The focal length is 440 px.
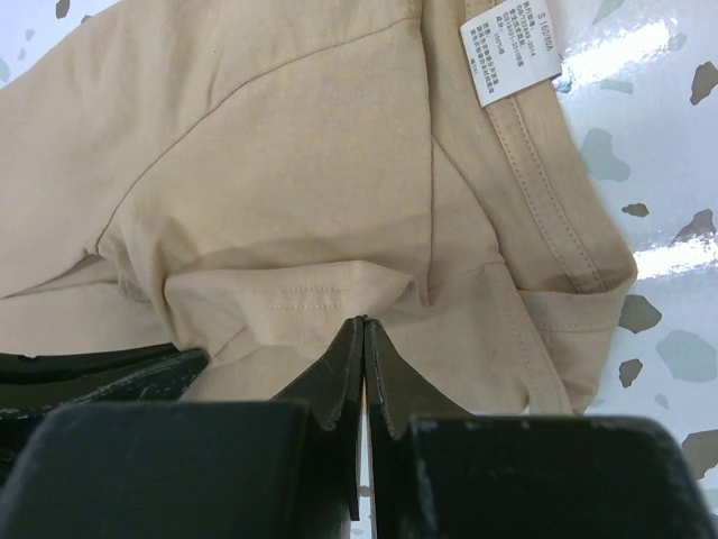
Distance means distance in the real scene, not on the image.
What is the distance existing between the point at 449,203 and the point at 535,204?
0.035 metres

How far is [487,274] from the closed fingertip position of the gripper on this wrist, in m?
0.060

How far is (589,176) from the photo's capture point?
0.168 m

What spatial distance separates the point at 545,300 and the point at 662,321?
46 millimetres

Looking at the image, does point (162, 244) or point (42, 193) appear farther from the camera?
point (42, 193)

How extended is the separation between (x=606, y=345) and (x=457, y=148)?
0.322ft

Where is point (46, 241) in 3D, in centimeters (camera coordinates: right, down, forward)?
(-21.8, -2.3, 29.5)

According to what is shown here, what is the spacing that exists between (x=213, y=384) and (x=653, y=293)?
0.757ft

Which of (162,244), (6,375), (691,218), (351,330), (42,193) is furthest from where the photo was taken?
(42,193)

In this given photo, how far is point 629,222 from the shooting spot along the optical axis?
0.167 meters

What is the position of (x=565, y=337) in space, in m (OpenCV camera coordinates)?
(0.079, 0.024, 0.175)

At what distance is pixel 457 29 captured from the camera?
6.46 inches

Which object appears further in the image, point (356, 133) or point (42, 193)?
point (42, 193)

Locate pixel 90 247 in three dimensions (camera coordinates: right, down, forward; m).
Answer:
(-0.159, -0.017, 0.251)

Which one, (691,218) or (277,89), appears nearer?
(691,218)

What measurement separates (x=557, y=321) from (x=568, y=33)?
10.7 centimetres

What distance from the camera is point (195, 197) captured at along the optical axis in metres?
0.228

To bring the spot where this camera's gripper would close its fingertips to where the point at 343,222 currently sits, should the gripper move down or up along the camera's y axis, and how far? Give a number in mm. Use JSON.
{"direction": "up", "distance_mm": 43}

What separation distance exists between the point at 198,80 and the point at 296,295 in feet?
0.371

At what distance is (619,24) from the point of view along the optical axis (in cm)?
15.1

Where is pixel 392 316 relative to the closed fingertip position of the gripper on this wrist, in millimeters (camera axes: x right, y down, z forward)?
(13, 1, 58)

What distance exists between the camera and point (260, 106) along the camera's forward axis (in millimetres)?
198

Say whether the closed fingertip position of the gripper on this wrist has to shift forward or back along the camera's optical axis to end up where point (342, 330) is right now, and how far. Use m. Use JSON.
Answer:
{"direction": "back", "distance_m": 0.020}

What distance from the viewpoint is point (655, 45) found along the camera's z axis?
0.149 m

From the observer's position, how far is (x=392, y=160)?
19.0 centimetres

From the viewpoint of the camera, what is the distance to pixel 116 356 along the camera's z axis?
0.725ft

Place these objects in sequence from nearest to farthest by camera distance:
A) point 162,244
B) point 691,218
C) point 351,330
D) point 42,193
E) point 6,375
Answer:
1. point 351,330
2. point 691,218
3. point 6,375
4. point 162,244
5. point 42,193
